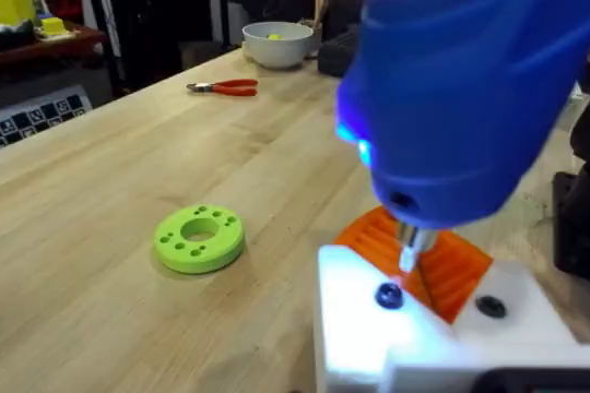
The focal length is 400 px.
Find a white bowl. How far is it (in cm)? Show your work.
Position in the image: (276, 54)
Edges: (245, 45), (310, 45)
Span in pixels = 310 - 245 = 65 px
True span ≈ 13.8 cm
Depth = focal length * true span / span in pixels = 400 * 13.8 / 65 = 84.9 cm
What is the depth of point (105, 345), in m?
0.317
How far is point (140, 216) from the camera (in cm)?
44.8
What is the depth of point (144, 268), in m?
0.385
